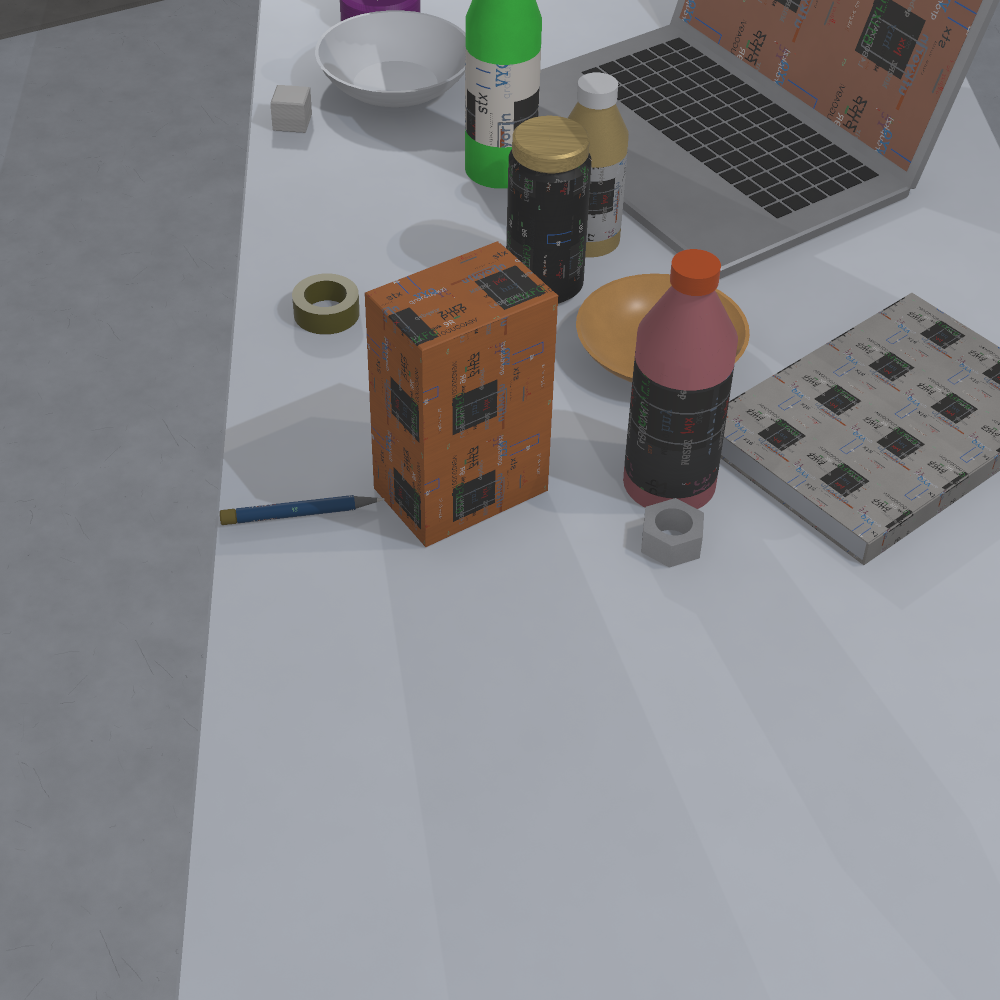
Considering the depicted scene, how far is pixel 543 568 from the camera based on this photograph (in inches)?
43.61

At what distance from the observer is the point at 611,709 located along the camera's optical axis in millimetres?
1027

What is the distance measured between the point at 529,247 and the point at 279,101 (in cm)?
31.7

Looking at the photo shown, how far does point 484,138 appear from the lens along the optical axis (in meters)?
1.380

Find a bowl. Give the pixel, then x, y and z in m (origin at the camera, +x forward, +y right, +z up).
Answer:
[393, 57], at (1.543, -0.096, 0.400)

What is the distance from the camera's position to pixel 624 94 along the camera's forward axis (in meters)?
1.492

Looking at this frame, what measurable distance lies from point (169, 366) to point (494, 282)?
54.20 inches

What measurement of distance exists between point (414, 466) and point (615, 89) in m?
0.362

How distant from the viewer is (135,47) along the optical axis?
115.80 inches

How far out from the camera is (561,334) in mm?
1277

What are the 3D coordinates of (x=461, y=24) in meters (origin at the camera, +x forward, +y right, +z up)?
(1.598, -0.036, 0.445)

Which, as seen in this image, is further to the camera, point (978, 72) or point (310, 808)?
point (978, 72)

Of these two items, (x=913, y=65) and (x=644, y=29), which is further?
(x=644, y=29)

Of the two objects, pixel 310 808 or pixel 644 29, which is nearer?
pixel 310 808

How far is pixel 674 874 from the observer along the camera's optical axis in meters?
0.945

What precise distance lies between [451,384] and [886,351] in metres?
0.373

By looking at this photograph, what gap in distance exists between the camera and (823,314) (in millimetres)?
1300

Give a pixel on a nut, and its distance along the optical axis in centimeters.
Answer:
(675, 521), 112.8 centimeters

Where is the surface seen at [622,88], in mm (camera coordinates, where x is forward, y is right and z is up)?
(1499, 108, 361)
